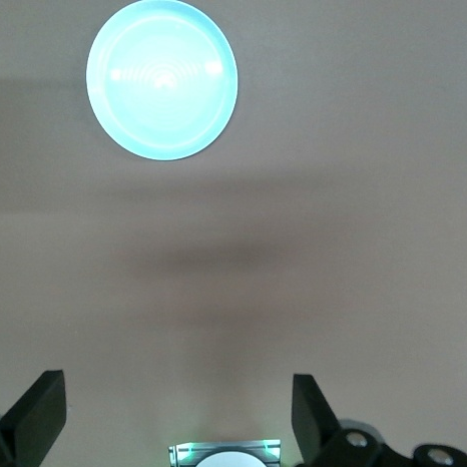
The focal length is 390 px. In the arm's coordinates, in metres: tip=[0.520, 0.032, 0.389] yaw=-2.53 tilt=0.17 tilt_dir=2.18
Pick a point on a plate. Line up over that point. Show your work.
Plate: pixel (161, 65)
Spot straight below the gripper: (197, 204)
Error right in the picture ≈ -0.041 m
Error up in the picture ≈ 0.178 m
Picture right, in the arm's axes = (cos(yaw), sin(yaw)) = (cos(-2.53), sin(-2.53)) = (-0.819, -0.574)
Picture up, in the arm's axes = (-sin(yaw), cos(yaw)) = (0.574, -0.819)
Move = error right * picture right + error up * picture up = -0.041 * (-0.819, -0.574) + 0.178 * (0.574, -0.819) = (0.136, -0.122) m
New position = tip + move = (0.520, 0.032) + (0.136, -0.122) = (0.656, -0.090) m
Length of the move = sqrt(0.136^2 + (-0.122)^2) = 0.183 m
Lined up before moving (within 0.02 m)? 0.183 >= 0.02, so no
